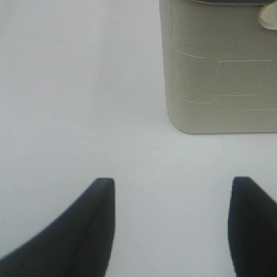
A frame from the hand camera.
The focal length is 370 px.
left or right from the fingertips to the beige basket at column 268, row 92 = right
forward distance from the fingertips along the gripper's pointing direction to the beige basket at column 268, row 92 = 8 in
